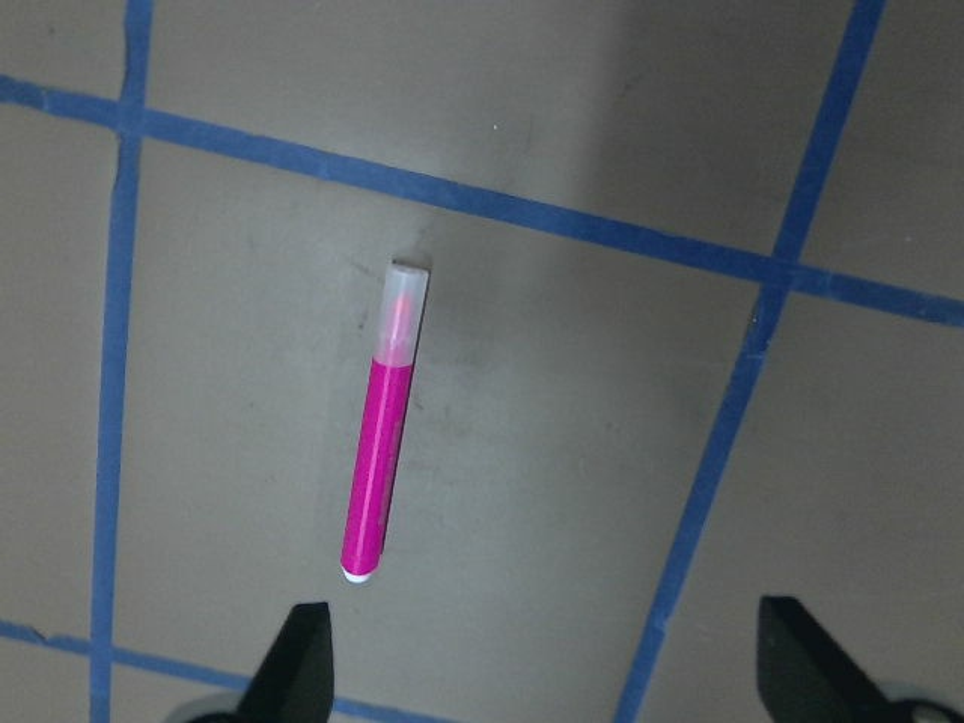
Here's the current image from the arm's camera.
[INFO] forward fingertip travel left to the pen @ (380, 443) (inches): 4.4
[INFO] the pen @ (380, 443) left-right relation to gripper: left
